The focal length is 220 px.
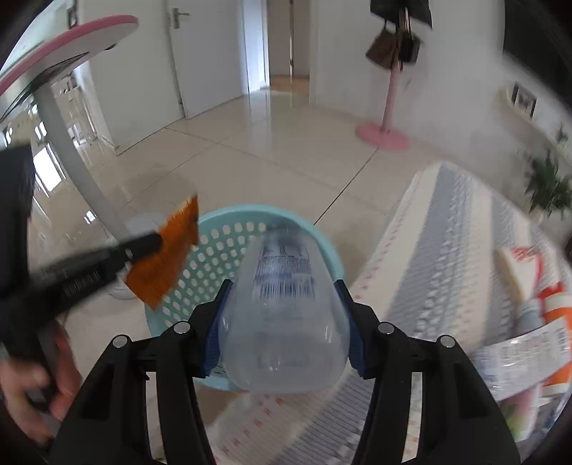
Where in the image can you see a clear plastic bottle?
[282, 307]

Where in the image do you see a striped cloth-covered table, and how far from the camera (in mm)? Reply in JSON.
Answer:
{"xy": [447, 258], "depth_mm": 199}

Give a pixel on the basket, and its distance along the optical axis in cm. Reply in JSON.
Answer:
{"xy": [215, 246], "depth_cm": 37.2}

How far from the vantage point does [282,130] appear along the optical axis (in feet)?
4.188

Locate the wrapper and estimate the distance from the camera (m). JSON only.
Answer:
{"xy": [164, 260], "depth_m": 0.176}

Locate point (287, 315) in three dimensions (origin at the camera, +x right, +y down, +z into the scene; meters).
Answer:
(0.001, 0.030, 0.075)

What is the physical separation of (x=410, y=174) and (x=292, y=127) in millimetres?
770

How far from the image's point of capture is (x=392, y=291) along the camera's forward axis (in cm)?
18.1

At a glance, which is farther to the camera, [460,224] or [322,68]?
[322,68]

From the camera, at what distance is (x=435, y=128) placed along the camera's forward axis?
1.119 metres

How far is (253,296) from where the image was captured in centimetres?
8.3

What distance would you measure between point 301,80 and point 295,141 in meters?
1.891

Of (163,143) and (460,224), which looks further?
(163,143)

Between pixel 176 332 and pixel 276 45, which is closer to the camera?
pixel 176 332

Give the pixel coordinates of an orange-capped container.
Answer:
(558,307)

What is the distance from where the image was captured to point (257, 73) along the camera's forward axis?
190.9 centimetres

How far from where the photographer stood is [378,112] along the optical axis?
52.45 inches

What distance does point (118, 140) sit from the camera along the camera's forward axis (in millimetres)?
1211

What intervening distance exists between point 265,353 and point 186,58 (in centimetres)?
195.6

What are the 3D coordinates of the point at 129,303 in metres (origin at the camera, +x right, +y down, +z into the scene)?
(-0.514, 0.234, 0.565)

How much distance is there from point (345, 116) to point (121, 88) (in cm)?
170.7

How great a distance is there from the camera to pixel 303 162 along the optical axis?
3.371 feet
